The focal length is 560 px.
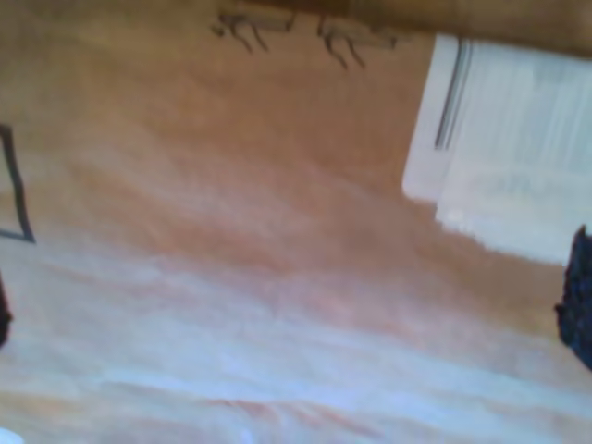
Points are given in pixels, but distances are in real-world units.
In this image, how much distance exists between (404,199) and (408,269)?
0.81 inches

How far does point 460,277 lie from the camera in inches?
5.44

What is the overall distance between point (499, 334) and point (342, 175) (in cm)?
6.0

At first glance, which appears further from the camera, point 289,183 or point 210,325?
point 210,325

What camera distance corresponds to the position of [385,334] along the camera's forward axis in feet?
0.524

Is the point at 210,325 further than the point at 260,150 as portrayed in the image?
Yes

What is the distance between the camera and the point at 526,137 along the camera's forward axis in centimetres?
11.6

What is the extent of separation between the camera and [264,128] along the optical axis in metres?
0.128

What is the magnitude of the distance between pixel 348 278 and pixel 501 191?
4.5 cm

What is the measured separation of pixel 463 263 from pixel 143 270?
9.3cm

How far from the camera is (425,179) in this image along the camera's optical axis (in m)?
0.126

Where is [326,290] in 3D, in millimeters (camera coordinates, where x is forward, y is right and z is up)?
(154, 9, -18)

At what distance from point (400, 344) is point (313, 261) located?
38 mm

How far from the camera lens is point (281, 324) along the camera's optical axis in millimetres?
171

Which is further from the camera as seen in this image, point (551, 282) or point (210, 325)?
point (210, 325)

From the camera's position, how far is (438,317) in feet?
0.487

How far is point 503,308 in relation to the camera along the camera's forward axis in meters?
0.141

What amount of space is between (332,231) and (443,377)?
6.1cm

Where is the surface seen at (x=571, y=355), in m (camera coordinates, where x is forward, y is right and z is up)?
(0.146, 0.071, -0.033)

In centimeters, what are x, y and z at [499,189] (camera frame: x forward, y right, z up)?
(12.3, 4.5, 0.8)

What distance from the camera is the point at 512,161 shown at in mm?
119
